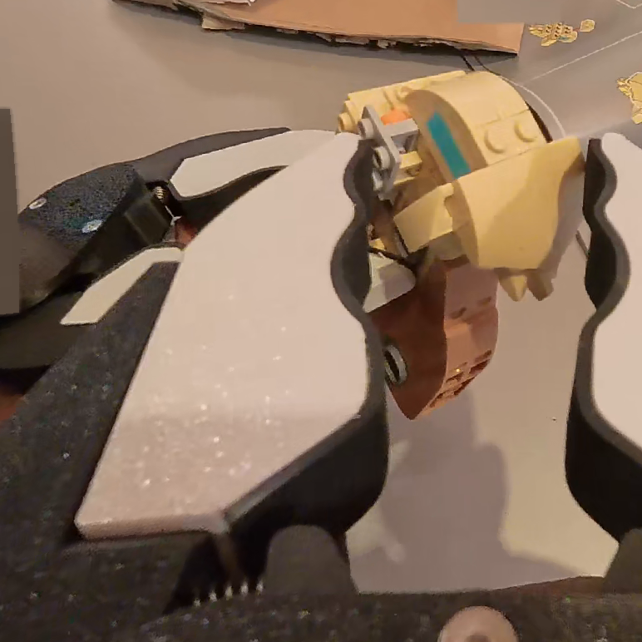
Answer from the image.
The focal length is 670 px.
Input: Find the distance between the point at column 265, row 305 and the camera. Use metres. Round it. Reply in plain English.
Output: Looking through the camera, the point at column 265, row 305 is about 0.09 meters away.
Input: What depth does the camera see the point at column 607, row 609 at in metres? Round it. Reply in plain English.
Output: The z-distance from the camera to the point at column 607, row 609 is 0.05 meters.
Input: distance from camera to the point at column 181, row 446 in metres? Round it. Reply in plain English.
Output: The point at column 181, row 446 has a depth from the camera of 0.08 meters.
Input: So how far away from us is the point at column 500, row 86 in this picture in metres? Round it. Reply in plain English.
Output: Along the camera's viewing axis, the point at column 500, row 86 is 0.13 meters out.
